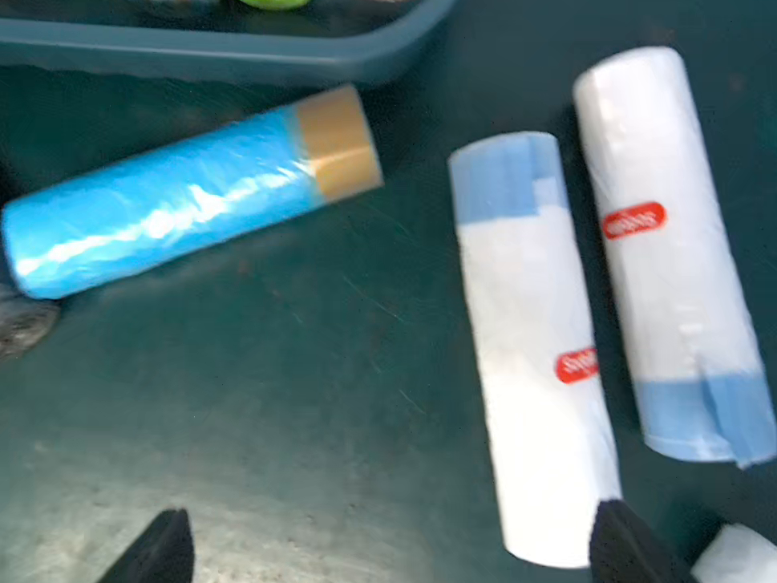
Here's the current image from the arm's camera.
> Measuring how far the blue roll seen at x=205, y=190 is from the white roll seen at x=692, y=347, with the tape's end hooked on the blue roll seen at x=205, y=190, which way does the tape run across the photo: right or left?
right
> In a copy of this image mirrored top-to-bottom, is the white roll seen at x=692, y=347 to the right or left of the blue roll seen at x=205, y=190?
right
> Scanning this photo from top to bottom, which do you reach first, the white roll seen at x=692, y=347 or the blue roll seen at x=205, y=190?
the blue roll
